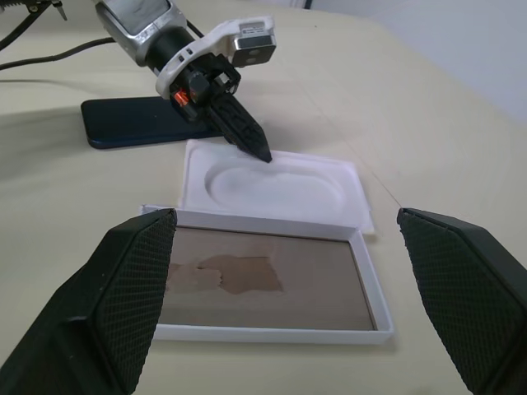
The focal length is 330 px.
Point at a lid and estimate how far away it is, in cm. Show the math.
Position in the image: (305, 188)
Opposite edges: (185, 174), (365, 197)
Size in the image = √((365 - 185)² + (197 - 174)²) = 181 px
Actual size ≈ 17.7 cm
Distance = focal length · actual size / size in the image = 330 · 17.7 / 181 = 32.3 cm
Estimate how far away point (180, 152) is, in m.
0.324
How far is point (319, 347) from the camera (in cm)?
20.5
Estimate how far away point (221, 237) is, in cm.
25.5
